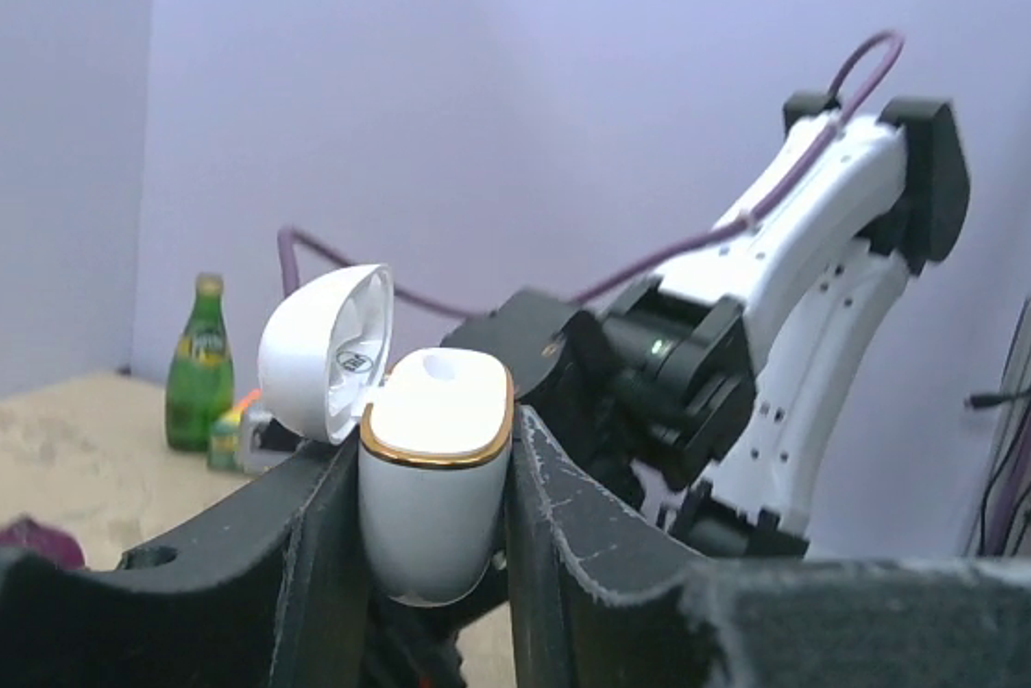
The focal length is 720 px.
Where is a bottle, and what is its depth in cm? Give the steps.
Pixel: (200, 385)
Edge pixels: (195, 449), (208, 274)
Apparent size = √((208 - 195)² + (449 - 274)²) = 175 px
Real size ≈ 18.4 cm
Depth = focal length · real size / apparent size = 720 · 18.4 / 175 = 75.7 cm
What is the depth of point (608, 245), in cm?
77.4
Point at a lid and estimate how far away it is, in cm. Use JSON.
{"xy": [327, 335], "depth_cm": 10.4}
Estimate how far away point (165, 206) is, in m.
0.944
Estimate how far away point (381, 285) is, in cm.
12.8
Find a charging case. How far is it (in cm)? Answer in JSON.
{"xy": [435, 418], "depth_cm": 11.0}
